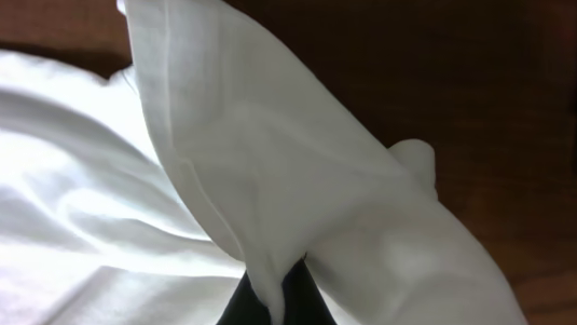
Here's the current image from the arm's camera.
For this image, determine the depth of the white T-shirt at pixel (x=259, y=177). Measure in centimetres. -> 14.2 centimetres
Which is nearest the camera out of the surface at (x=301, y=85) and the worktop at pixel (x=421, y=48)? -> the surface at (x=301, y=85)
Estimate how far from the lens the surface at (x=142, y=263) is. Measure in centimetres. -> 16.5 centimetres
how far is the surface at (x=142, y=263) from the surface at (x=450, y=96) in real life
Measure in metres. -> 0.176 metres
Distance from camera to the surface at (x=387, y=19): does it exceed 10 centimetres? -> yes
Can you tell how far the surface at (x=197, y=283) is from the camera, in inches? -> 6.9 inches
